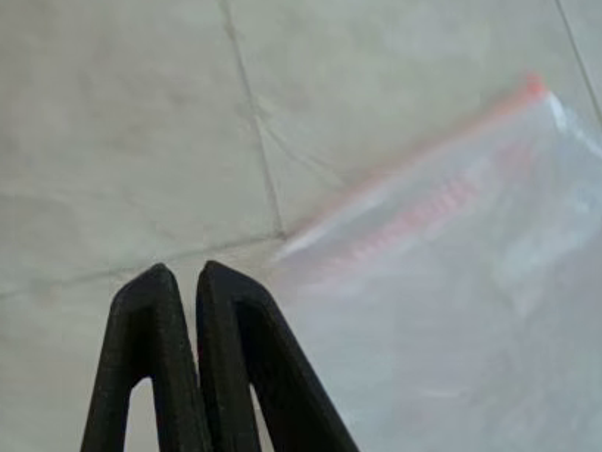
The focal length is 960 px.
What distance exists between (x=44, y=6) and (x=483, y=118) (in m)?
0.45

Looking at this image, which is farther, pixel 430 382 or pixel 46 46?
pixel 46 46

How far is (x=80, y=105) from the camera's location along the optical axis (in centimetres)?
95.8

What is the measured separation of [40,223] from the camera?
2.993 feet

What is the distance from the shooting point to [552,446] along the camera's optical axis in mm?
711

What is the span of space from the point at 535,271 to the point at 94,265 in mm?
387

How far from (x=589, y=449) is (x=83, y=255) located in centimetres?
47.1

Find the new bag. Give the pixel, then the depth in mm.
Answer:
(523, 357), 769 mm

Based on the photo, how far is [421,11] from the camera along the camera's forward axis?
991 mm

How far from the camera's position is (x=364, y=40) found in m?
0.98

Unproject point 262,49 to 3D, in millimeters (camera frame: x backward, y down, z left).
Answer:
(-979, -172, 44)

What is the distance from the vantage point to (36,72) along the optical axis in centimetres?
97.1

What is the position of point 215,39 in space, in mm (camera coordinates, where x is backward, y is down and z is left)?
(-984, -185, 90)

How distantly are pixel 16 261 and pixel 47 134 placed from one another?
136mm

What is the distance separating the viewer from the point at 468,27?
985 mm

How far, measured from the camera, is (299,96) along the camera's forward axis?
96.1cm
